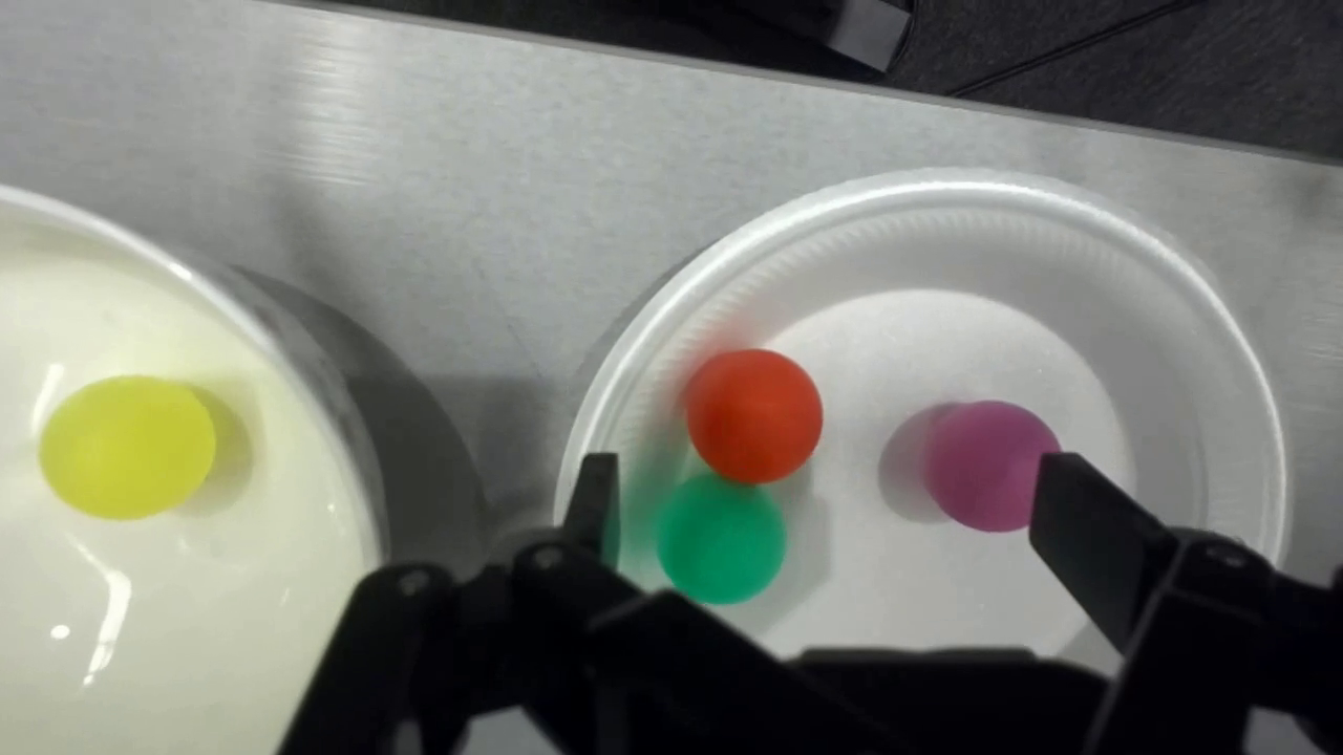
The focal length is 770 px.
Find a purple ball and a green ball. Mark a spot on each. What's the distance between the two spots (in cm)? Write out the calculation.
Purple ball: pixel (989, 464), depth ≈ 23.0 cm
Green ball: pixel (723, 540), depth ≈ 23.4 cm
Difference across the image ≈ 8.3 cm
Depth difference = 23.4 - 23.0 = 0.4 cm
Distance = sqrt(difference across the image^2 + depth difference^2) = sqrt(8.3^2 + 0.4^2) = 8.3 cm
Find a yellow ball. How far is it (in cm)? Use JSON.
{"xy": [129, 447], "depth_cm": 21.2}
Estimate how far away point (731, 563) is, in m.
0.235
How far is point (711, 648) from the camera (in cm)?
8.9
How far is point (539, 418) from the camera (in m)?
0.254
